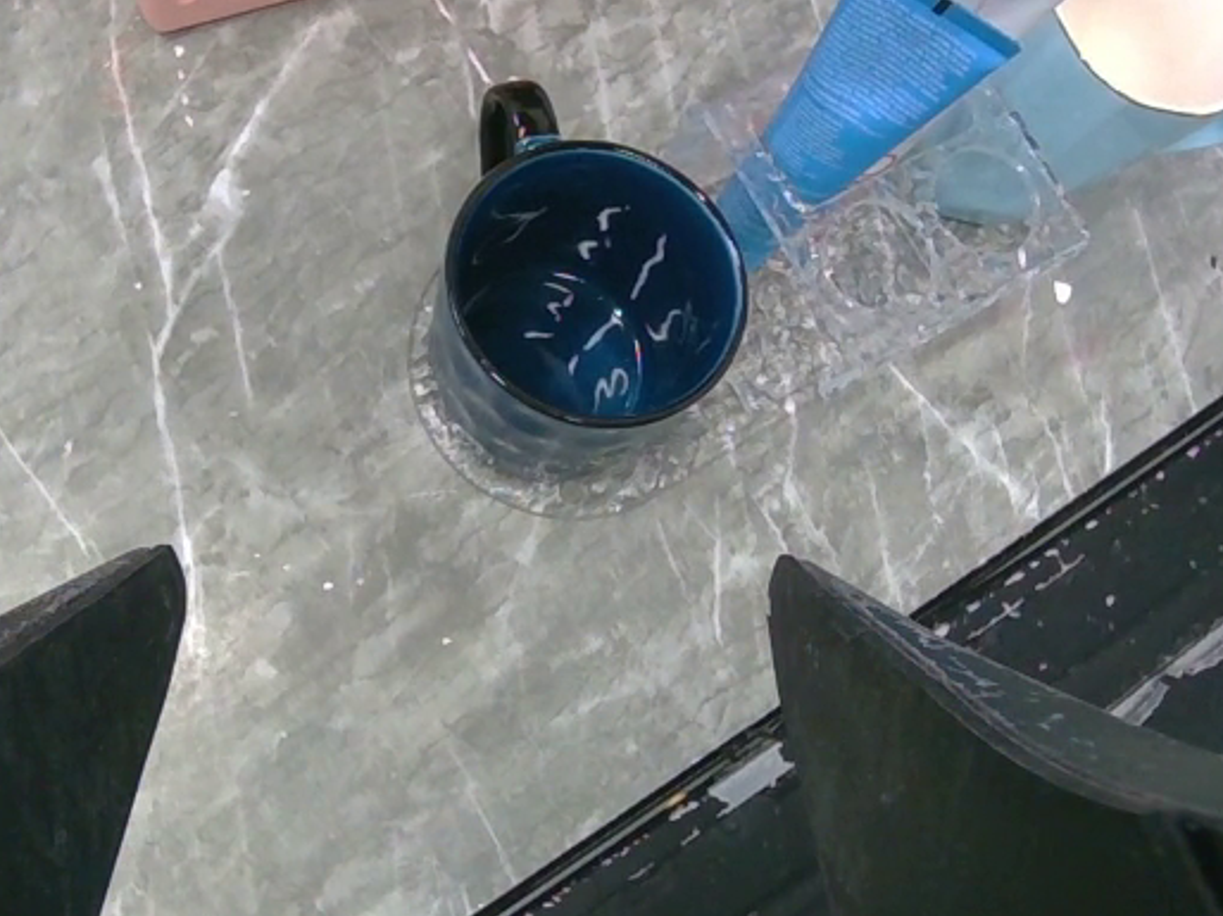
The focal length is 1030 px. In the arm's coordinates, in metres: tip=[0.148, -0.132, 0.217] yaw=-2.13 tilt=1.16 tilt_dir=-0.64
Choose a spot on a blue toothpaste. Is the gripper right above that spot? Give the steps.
Blue toothpaste: pixel (905, 53)
Going straight down, the gripper lands at: (376, 665)
Error right in the image ≈ 0.122 m
Error up in the image ≈ 0.153 m
Image right, in the arm's axes = (cos(yaw), sin(yaw)) = (cos(-2.13), sin(-2.13)) = (-0.531, -0.848)
Image up, in the arm's axes = (-sin(yaw), cos(yaw)) = (0.848, -0.531)
Move = error right × image right + error up × image up = 0.122 × (-0.531, -0.848) + 0.153 × (0.848, -0.531) = (0.065, -0.185) m
Goal = tip + move = (0.148, -0.132) + (0.065, -0.185) = (0.213, -0.317) m
Length of the move = √(0.065² + (-0.185)²) = 0.196 m
Lined up (within 0.02 m)? 0.196 ≥ 0.02, so no
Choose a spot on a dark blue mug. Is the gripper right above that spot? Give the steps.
Dark blue mug: pixel (588, 317)
Going straight down, the gripper lands at: (376, 665)
Error right in the image ≈ 0.069 m
Error up in the image ≈ 0.125 m
Image right, in the arm's axes = (cos(yaw), sin(yaw)) = (cos(-2.13), sin(-2.13)) = (-0.531, -0.848)
Image up, in the arm's axes = (-sin(yaw), cos(yaw)) = (0.848, -0.531)
Move = error right × image right + error up × image up = 0.069 × (-0.531, -0.848) + 0.125 × (0.848, -0.531) = (0.069, -0.125) m
Goal = tip + move = (0.148, -0.132) + (0.069, -0.125) = (0.217, -0.257) m
Length of the move = √(0.069² + (-0.125)²) = 0.143 m
Lined up (within 0.02 m)? 0.143 ≥ 0.02, so no
